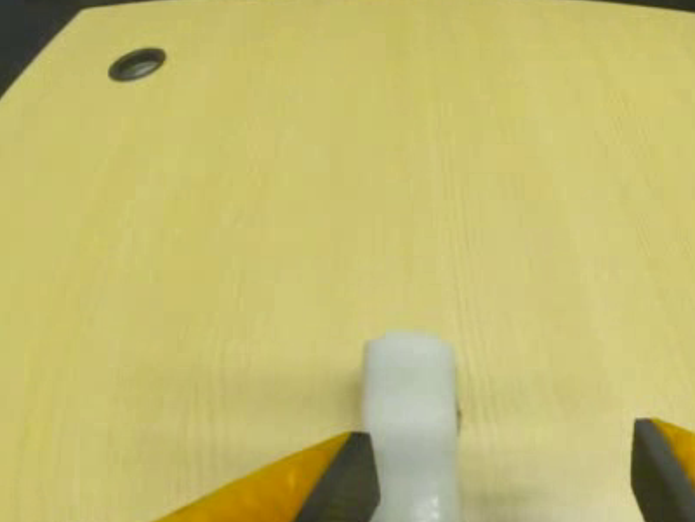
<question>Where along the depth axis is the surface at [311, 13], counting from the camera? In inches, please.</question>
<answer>17.8</answer>
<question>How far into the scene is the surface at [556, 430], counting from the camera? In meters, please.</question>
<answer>0.213</answer>
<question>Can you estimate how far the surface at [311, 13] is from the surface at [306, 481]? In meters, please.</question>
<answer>0.447</answer>
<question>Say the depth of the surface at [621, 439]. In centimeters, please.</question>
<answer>20.5</answer>
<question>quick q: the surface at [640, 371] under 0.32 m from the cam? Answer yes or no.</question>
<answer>Yes.</answer>
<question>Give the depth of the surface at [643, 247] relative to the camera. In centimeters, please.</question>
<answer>26.1</answer>
